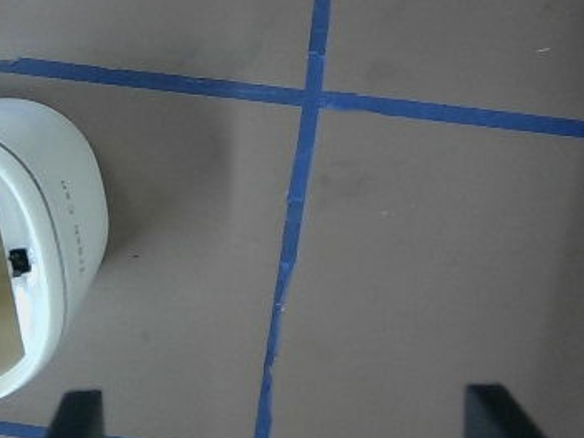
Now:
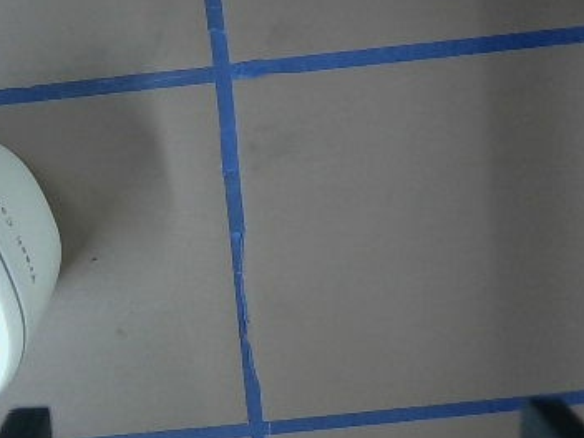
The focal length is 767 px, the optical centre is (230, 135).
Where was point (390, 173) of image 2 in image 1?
[459, 238]
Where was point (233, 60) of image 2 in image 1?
[325, 88]
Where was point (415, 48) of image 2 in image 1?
[516, 118]
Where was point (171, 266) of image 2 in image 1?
[212, 281]
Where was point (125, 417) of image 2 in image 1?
[129, 421]
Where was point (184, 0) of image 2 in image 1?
[291, 16]
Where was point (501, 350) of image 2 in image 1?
out of view
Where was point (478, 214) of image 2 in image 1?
[539, 301]
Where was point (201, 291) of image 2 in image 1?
[237, 313]
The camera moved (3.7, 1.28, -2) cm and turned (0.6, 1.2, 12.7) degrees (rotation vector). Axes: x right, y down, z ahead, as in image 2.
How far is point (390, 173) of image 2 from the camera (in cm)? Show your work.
Same point in image 1: (459, 238)
Lens distortion: small
Without the rotation = (459, 238) rotated by (-0.6, -1.2, -12.7) degrees = (460, 195)
Shift in x = 460 - 390 = 70 px
Pixels from centre = 460 - 230 = 230 px
Depth = (focal length * move right - pixels from centre * move ahead) / shift = (767 * 3.7 - 230 * (-2)) / 70 = (2837.9 - (-460)) / 70 = 3297.9 / 70 = 47.1 cm
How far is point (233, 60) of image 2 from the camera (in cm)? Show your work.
Same point in image 1: (325, 88)
Lens distortion: small
Without the rotation = (325, 88) rotated by (-0.6, -1.2, -12.7) degrees = (297, 78)
Shift in x = 297 - 233 = 64 px
Pixels from centre = 297 - 230 = 67 px
Depth = (focal length * move right - pixels from centre * move ahead) / shift = (767 * 3.7 - 67 * (-2)) / 64 = (2837.9 - (-134)) / 64 = 2971.9 / 64 = 46.4 cm
